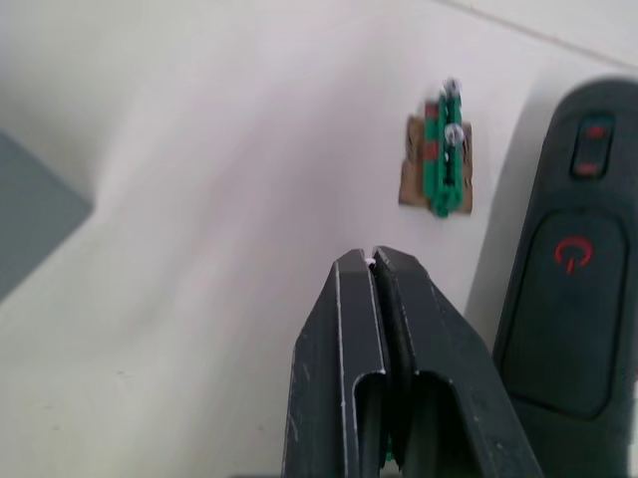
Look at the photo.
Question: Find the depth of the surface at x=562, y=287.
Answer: approximately 10.7 centimetres

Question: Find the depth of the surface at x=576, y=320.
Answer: approximately 10.0 centimetres

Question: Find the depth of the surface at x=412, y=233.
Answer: approximately 14.3 centimetres

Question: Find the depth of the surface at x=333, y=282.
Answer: approximately 7.5 centimetres

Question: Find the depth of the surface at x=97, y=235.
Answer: approximately 14.0 centimetres

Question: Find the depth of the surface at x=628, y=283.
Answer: approximately 10.0 centimetres

